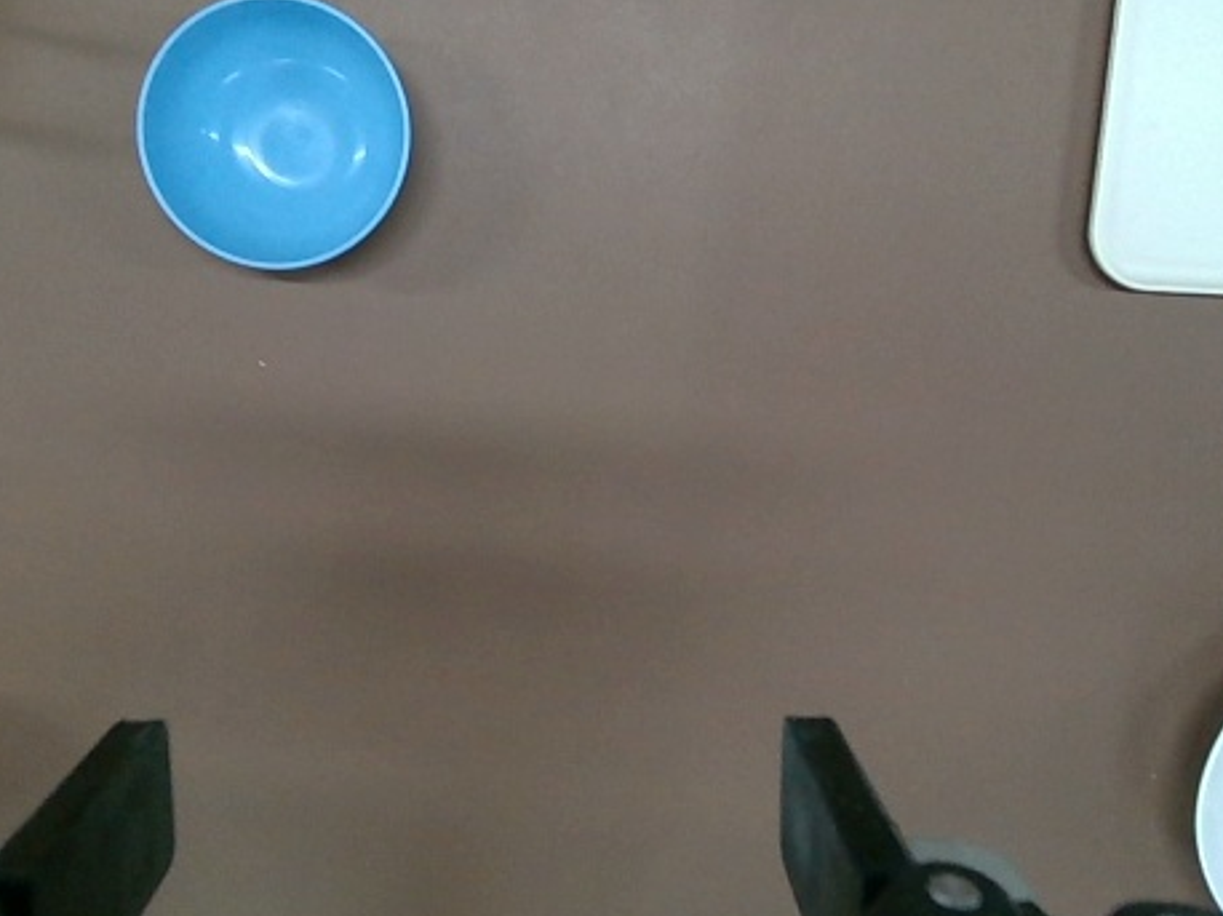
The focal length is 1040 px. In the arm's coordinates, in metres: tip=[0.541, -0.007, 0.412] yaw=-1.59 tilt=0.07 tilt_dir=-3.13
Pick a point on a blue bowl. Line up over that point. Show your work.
Blue bowl: at (273, 108)
Spot straight below the gripper: (524, 340)
Offset right in the image ≈ -0.128 m
Offset up in the image ≈ 0.128 m
Image right, in the arm's axes = (cos(yaw), sin(yaw)) = (cos(-1.59), sin(-1.59)) = (-0.019, -1.000)
Image up, in the arm's axes = (-sin(yaw), cos(yaw)) = (1.000, -0.019)
Move = offset right × image right + offset up × image up = -0.128 × (-0.019, -1.000) + 0.128 × (1.000, -0.019) = (0.130, 0.126) m
Target = tip + move = (0.541, -0.007) + (0.130, 0.126) = (0.671, 0.119) m
Distance to move = √(0.130² + 0.126²) = 0.181 m
Already lined up (within 0.02 m)? 0.181 ≥ 0.02, so no
